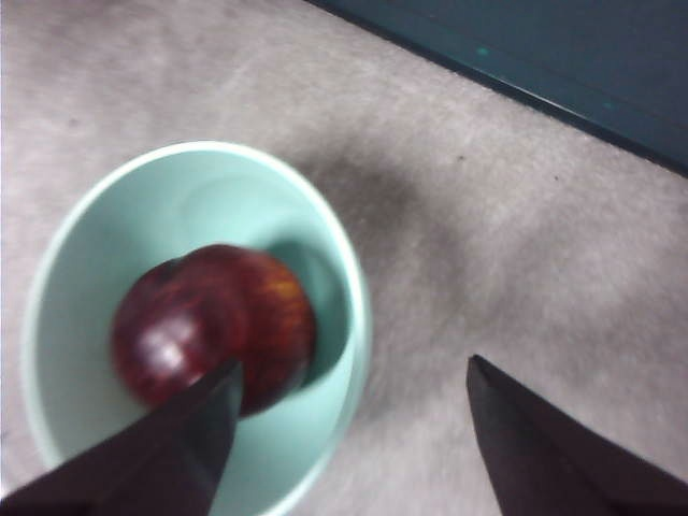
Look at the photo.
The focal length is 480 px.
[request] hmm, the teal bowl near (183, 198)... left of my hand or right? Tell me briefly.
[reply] Confirmed: left.
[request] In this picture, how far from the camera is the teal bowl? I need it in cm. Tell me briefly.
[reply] Around 17.5 cm.
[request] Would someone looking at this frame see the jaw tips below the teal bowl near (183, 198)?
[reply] Yes.
